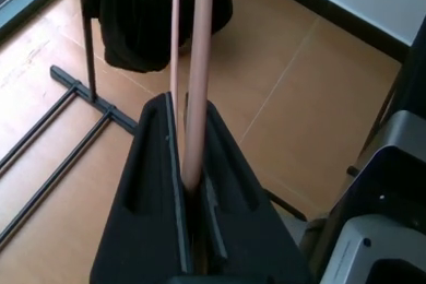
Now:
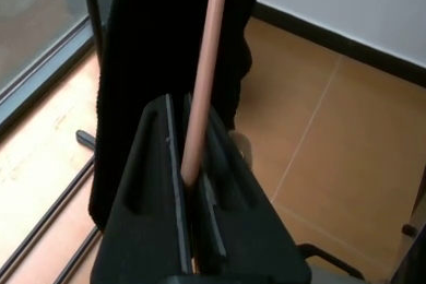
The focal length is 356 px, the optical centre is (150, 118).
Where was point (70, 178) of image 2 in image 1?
[41, 113]
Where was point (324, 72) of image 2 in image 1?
[301, 31]
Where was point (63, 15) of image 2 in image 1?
out of view
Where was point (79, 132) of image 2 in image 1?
[53, 68]
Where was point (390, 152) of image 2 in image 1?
[349, 113]
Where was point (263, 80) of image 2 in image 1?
[241, 33]
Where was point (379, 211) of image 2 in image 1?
[330, 166]
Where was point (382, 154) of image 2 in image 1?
[342, 115]
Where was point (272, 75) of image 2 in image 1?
[250, 29]
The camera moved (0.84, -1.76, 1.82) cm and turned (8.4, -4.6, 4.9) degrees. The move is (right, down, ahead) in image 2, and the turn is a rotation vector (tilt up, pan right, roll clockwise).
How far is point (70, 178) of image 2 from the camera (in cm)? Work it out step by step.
Same point in image 1: (41, 113)
Lens distortion: small
With the camera's turn undone = (41, 113) rotated by (-8.4, 4.6, -4.9) degrees = (73, 173)
Parallax in y = 173 − 178 = -5 px, too small to triangulate
Estimated depth ≈ 135.3 cm
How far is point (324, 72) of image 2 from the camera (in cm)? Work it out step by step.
Same point in image 1: (301, 31)
Lens distortion: small
With the camera's turn undone = (301, 31) rotated by (-8.4, 4.6, -4.9) degrees = (325, 69)
Parallax in y = 69 − 72 = -3 px, too small to triangulate
Estimated depth ≈ 156.7 cm
